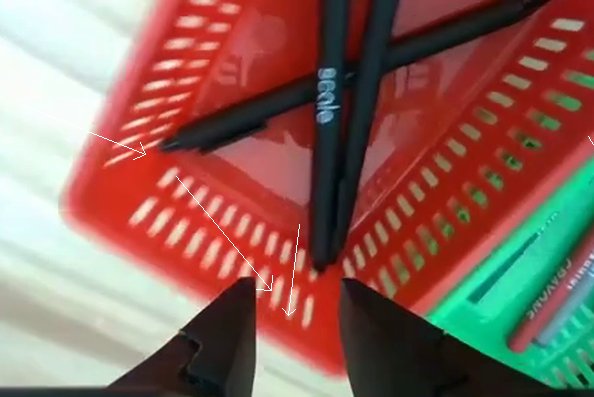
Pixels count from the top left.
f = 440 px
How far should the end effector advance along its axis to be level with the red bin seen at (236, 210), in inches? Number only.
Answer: 3.0
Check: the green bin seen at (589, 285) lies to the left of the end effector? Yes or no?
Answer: No
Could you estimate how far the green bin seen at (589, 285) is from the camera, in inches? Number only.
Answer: 7.3
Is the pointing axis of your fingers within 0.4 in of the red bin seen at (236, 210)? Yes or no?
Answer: No
